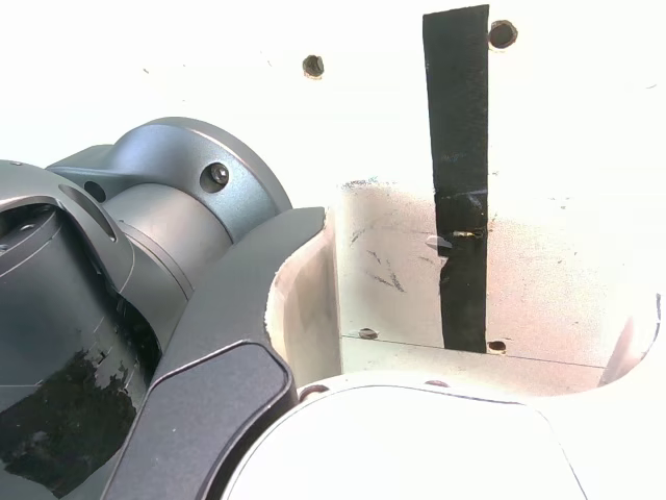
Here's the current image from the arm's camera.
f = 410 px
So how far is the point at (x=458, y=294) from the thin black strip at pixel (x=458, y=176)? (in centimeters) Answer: around 5.8 cm
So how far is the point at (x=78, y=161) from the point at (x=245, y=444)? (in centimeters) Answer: around 18.5 cm
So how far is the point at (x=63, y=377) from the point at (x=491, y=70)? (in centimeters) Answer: around 16.7 cm
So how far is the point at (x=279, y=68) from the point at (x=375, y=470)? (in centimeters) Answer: around 14.5 cm
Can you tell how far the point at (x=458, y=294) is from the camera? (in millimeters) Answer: around 187 mm
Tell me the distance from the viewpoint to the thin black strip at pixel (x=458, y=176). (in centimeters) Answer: around 15.6 cm
